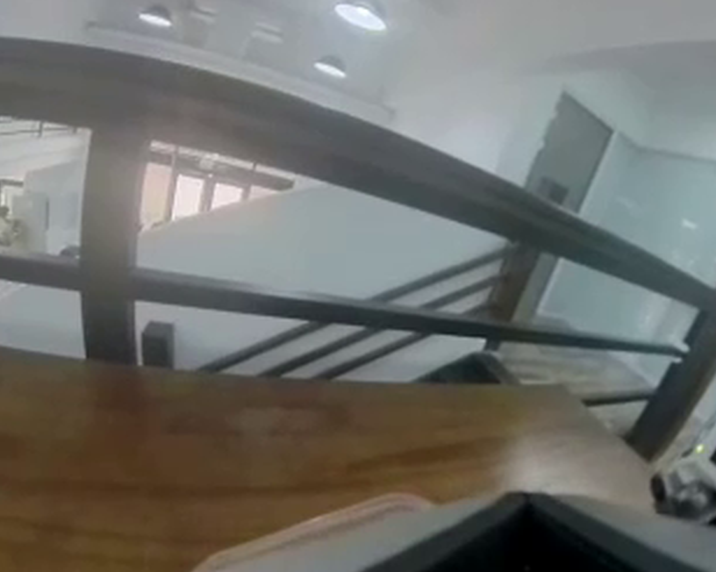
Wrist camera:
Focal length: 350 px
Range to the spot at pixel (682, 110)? Around 267.9 cm.
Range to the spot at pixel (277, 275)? Around 210.8 cm.
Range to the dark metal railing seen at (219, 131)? Around 38.8 cm.
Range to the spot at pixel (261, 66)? Around 643.2 cm.
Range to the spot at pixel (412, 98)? Around 554.1 cm.
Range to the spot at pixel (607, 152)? Around 330.5 cm.
